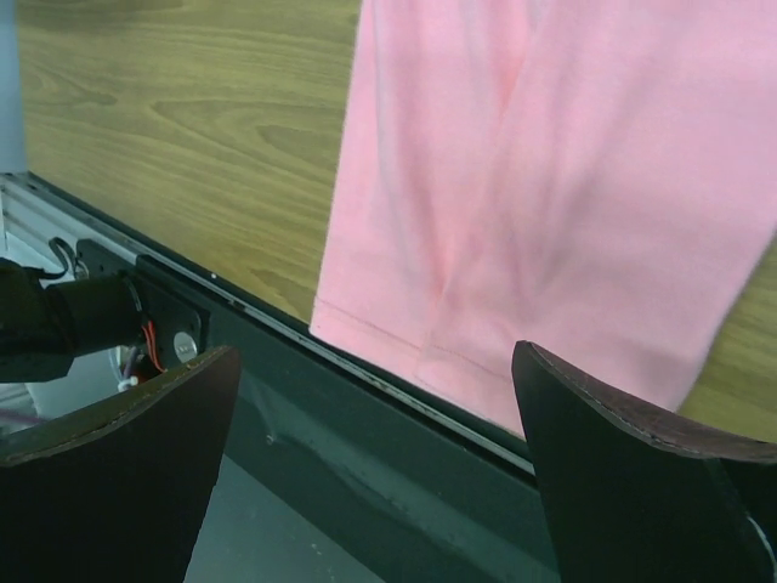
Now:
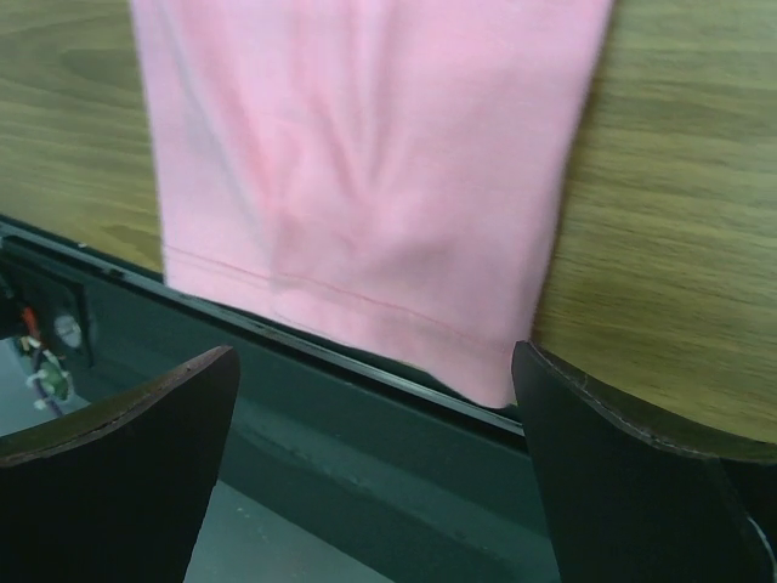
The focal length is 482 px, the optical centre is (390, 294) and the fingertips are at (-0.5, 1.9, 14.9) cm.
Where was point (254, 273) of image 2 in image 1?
[404, 340]
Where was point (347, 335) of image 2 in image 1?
[487, 410]
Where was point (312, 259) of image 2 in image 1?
[468, 339]
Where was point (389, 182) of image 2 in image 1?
[556, 292]
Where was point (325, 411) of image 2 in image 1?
[432, 469]
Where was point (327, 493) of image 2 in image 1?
[414, 546]
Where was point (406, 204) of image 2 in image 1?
[568, 311]
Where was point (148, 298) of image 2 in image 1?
[268, 333]
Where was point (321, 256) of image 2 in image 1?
[477, 339]
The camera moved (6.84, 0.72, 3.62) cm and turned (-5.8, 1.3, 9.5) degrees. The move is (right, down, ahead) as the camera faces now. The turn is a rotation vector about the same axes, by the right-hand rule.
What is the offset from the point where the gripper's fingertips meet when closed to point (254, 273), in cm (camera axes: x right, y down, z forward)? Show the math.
Same point in image 1: (404, 340)
Lens distortion: small
Corrected for the turn = (404, 340) rotated by (5.8, -1.3, -9.5) degrees = (396, 289)
Parallax in x = 396 - 254 = 142 px
Pixels from centre = 396 - 390 = 6 px
Depth = (focal length * move right - pixels from centre * move ahead) / parallax = (482 * 6.84 - 6 * 3.62) / 142 = (3296.88 - 21.72) / 142 = 3275.16 / 142 = 23.1 cm
Right of the camera = (x - centre x) * depth / focal length = (254 - 390) * 23.1 / 482 = -6.5 cm
Down from the camera = (y - centre y) * depth / focal length = (273 - 294) * 23.1 / 482 = -1.0 cm
Offset = (right, down, depth) - fingertips = (-6.5, -1.0, 23.1) - (-0.5, 1.9, 14.9) = (-6.0, -2.9, 8.2) cm
Between the fingers? no
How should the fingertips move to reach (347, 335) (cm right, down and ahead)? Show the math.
Same point in image 1: (487, 410)
Lens distortion: small
Corrected for the turn = (487, 410) rotated by (5.8, -1.3, -9.5) degrees = (488, 343)
Parallax in x = 488 - 347 = 141 px
Pixels from centre = 488 - 390 = 98 px
Depth = (focal length * move right - pixels from centre * move ahead) / parallax = (482 * 6.84 - 98 * 3.62) / 141 = (3296.88 - 354.76) / 141 = 2942.12 / 141 = 20.9 cm
Right of the camera = (x - centre x) * depth / focal length = (347 - 390) * 20.9 / 482 = -1.9 cm
Down from the camera = (y - centre y) * depth / focal length = (335 - 294) * 20.9 / 482 = 1.8 cm
Offset = (right, down, depth) - fingertips = (-1.9, 1.8, 20.9) - (-0.5, 1.9, 14.9) = (-1.4, -0.1, 6.0) cm
Between the fingers? no
